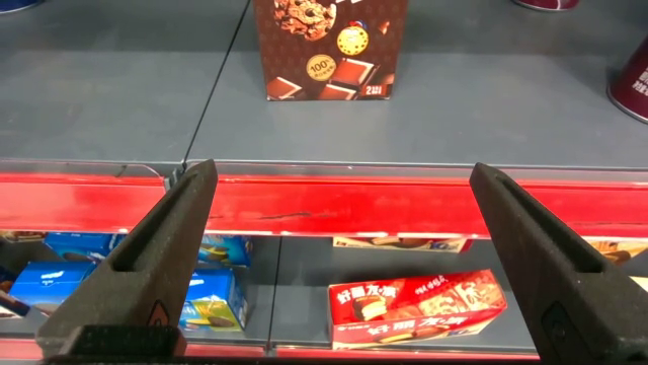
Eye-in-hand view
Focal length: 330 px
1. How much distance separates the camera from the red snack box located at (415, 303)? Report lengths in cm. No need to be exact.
Roughly 47 cm.
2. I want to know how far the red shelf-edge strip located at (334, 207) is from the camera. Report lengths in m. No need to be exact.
Roughly 0.22 m.
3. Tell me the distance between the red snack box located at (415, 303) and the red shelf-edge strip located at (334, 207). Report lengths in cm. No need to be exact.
Roughly 32 cm.
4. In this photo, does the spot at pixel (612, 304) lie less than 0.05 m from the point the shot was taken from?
No.
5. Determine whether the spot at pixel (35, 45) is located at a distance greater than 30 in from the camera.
No.
